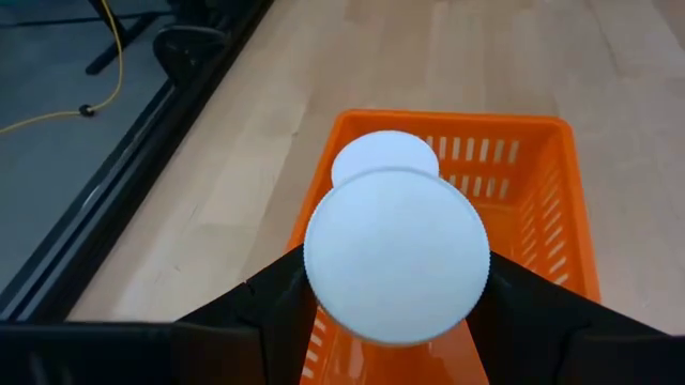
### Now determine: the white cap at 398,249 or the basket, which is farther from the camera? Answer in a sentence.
Measured from the camera, the farther of the white cap at 398,249 and the basket is the basket.

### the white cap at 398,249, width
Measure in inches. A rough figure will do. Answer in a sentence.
A grasp on the white cap at 398,249 requires a jaw opening of about 2in.

